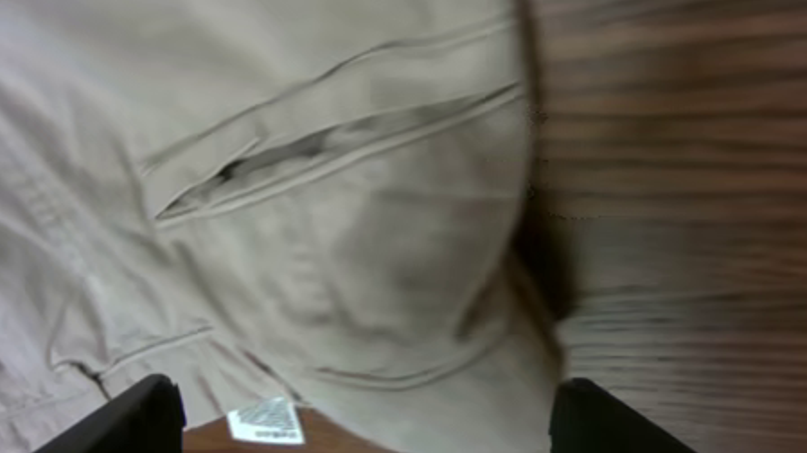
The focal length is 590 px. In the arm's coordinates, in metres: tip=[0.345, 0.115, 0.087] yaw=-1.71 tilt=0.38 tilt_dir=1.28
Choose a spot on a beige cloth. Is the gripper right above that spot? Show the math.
Beige cloth: pixel (160, 99)
Spot straight below the gripper: (480, 208)
Gap right in the image ≈ -0.115 m
Gap up in the image ≈ 0.023 m
Image right, in the arm's axes = (cos(yaw), sin(yaw)) = (cos(-1.71), sin(-1.71)) = (-0.139, -0.990)
Image up, in the arm's axes = (-sin(yaw), cos(yaw)) = (0.990, -0.139)
Move = gap right * image right + gap up * image up = -0.115 * (-0.139, -0.990) + 0.023 * (0.990, -0.139) = (0.039, 0.111) m
Target = tip + move = (0.345, 0.115) + (0.039, 0.111) = (0.384, 0.226) m
Distance to move = sqrt(0.039^2 + 0.111^2) = 0.118 m
Lined up (within 0.02 m)? 0.118 >= 0.02, so no
